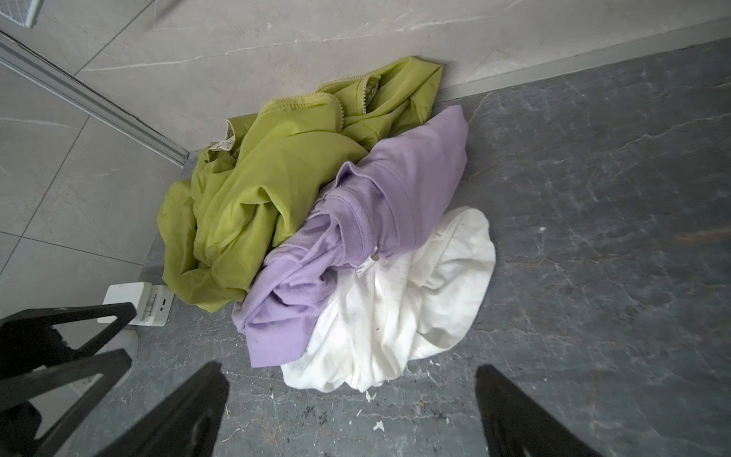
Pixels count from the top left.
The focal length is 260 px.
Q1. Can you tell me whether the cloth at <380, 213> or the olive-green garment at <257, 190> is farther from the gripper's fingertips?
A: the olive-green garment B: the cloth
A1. A: the olive-green garment

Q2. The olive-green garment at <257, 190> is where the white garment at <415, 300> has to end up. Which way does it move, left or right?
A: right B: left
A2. B: left

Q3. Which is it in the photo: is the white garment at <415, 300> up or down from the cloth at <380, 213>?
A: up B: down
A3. B: down

